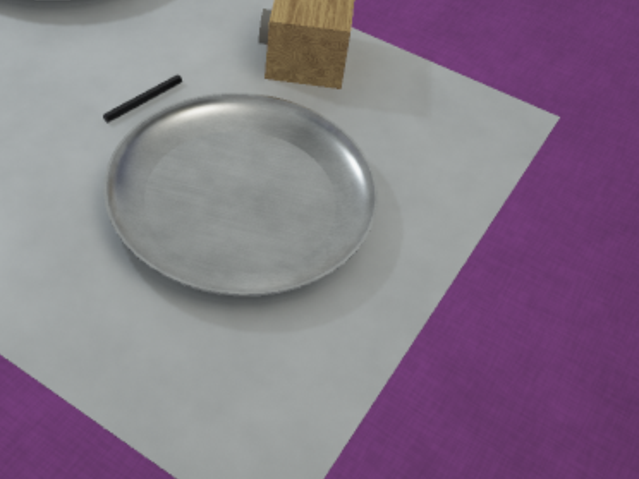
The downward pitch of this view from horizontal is 50°.
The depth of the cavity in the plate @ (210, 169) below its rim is 1.5 centimetres.
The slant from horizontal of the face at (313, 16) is 0°.
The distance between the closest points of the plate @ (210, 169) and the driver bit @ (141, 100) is 3.0 centimetres.
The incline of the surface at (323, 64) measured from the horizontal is 90°.
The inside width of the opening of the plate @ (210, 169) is 19.2 centimetres.
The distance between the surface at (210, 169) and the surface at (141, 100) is 9.1 centimetres.
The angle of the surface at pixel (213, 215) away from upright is 90°.
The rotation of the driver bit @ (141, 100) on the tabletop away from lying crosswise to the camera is 46°.
